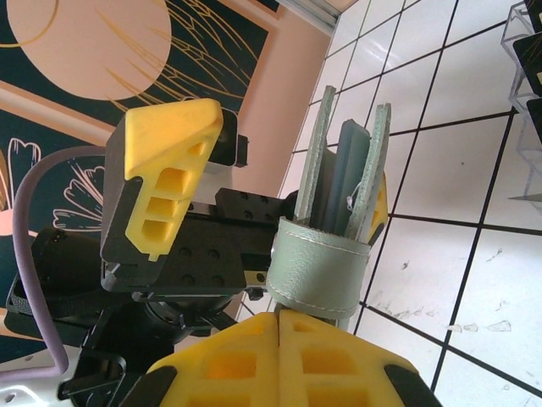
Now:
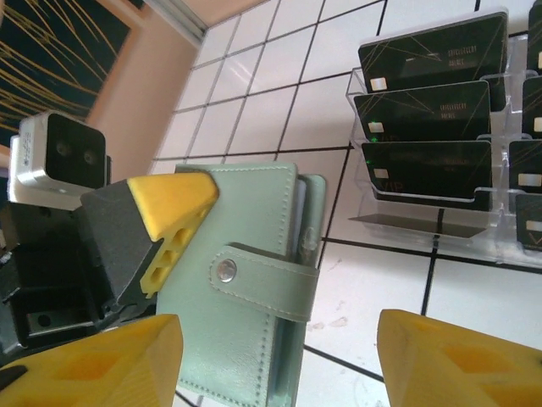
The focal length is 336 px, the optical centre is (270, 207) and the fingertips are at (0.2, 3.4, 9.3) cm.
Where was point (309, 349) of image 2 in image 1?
[459, 353]
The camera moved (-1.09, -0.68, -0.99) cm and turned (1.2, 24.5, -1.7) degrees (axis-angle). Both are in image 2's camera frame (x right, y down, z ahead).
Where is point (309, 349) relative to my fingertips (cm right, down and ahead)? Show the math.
In image 1: (459, 353)
Lens distortion: small, but the shift is too small to rely on once the turn is undone
Depth by eye ~ 29.5 cm
Right of the camera = (x - centre x) * depth / focal length = (309 - 270) * 29.5 / 336 = 3.4 cm
Down from the camera = (y - centre y) * depth / focal length = (349 - 207) * 29.5 / 336 = 12.5 cm
Offset = (right, down, depth) - fingertips = (3.4, 12.5, 29.5) - (0.2, 3.4, 9.3) = (3.2, 9.1, 20.2) cm
Is that point where the fingertips would close? no
